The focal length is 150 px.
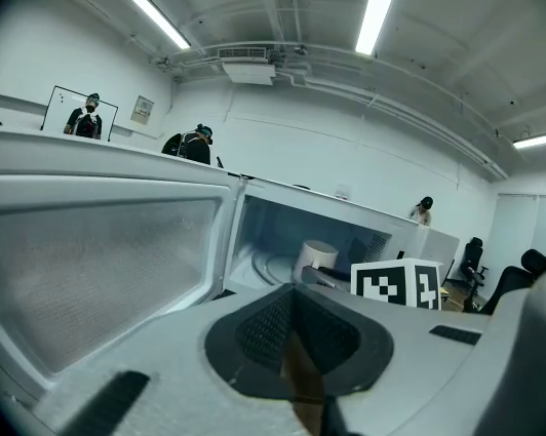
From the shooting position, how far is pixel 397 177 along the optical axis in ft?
7.400

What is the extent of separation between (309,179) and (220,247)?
258.1cm

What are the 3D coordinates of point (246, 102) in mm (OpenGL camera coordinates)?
(-587, 2340, -2683)

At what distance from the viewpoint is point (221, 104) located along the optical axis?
2.801 m

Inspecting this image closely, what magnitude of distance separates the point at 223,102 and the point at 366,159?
10.355 ft

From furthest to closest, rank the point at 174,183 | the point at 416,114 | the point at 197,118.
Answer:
the point at 197,118 → the point at 416,114 → the point at 174,183

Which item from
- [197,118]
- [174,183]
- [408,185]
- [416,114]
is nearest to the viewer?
[174,183]

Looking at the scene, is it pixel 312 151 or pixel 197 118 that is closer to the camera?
pixel 312 151

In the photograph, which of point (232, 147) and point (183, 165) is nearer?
point (183, 165)

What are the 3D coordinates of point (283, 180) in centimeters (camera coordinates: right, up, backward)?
(18.7, 68.5, -272.6)

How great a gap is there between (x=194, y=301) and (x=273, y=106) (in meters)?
3.290

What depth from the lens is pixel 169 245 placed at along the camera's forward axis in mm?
174

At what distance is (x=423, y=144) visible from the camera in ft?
6.600

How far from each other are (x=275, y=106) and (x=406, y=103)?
2.492m

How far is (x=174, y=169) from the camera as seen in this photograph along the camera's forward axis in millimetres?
138

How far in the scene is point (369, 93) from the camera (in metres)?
1.666

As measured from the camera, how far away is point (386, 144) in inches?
87.35

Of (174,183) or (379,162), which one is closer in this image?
(174,183)

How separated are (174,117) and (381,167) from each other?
470.3 cm

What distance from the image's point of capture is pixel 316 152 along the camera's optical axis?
8.324 feet

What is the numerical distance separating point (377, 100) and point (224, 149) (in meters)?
2.905

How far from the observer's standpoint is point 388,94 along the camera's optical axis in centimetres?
180.3

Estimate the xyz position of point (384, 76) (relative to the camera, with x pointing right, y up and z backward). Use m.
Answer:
(1.832, 2.423, -1.619)
